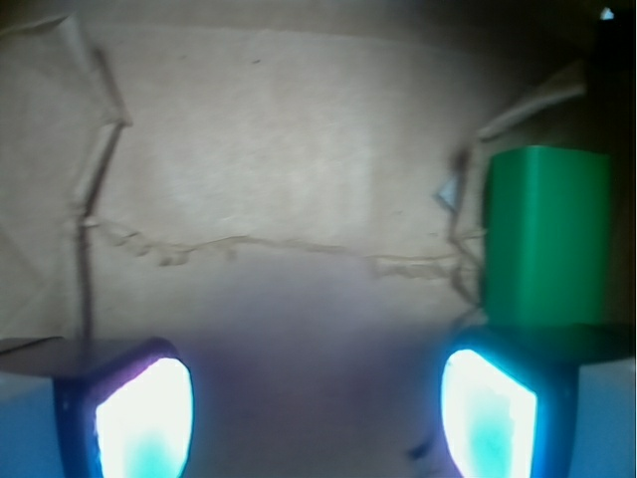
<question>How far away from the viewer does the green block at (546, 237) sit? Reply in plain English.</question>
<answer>About 7.9 cm.</answer>
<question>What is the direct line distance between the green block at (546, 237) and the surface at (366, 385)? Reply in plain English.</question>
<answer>I'd say 6.2 cm.</answer>
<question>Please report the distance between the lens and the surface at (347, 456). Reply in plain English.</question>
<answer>It's 9.3 cm away.</answer>
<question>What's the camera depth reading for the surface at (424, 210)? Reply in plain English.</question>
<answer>Its depth is about 9.6 cm.</answer>
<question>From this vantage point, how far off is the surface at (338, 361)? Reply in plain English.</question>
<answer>9.3 cm, roughly.</answer>
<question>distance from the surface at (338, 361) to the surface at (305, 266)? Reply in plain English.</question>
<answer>~2.9 cm</answer>
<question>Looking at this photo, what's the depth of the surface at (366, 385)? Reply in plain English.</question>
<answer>Roughly 9.4 cm.</answer>
